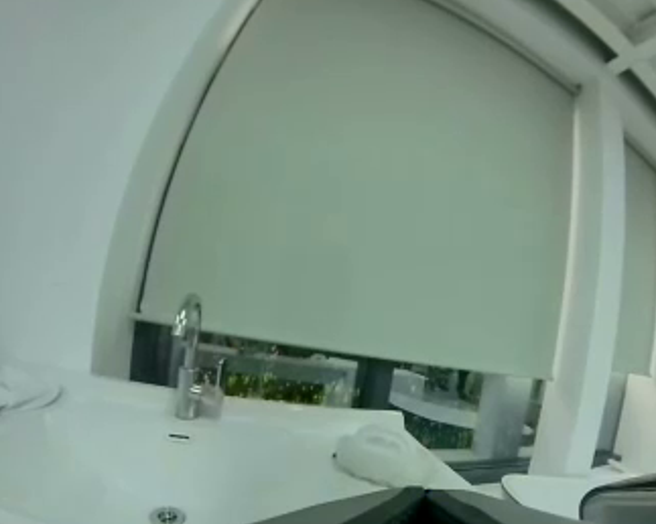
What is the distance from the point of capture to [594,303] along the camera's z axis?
3.011 ft

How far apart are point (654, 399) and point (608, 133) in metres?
1.62

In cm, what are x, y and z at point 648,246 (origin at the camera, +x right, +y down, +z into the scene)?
(193.0, -22.9, 125.5)

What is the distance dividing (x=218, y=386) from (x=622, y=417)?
2287mm

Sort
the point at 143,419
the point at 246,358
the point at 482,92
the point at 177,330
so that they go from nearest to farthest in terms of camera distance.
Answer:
the point at 177,330 → the point at 143,419 → the point at 482,92 → the point at 246,358

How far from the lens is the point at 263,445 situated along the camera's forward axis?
0.55 metres

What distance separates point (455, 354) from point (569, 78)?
1.62 meters

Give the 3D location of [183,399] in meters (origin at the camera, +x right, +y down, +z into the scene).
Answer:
(-0.317, 0.269, 0.605)

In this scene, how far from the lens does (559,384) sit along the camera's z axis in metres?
0.95

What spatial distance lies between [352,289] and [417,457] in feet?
1.87

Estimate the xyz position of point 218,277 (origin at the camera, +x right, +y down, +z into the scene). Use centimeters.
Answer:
(-31.1, 3.6, 89.4)

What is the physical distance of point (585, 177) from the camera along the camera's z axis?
1.12m

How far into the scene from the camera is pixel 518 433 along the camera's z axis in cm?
120.5

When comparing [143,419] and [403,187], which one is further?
[403,187]

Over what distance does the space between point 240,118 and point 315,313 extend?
0.65 meters

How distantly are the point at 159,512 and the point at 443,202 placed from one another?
43.85 inches

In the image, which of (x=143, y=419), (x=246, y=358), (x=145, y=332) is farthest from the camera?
(x=246, y=358)

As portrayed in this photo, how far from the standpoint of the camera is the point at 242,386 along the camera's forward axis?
4.718 feet

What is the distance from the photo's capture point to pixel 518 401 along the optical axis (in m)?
1.25

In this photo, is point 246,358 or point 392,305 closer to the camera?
point 392,305

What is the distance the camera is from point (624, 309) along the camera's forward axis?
1137 millimetres

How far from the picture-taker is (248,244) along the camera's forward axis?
3.014ft

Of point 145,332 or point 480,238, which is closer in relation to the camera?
point 145,332
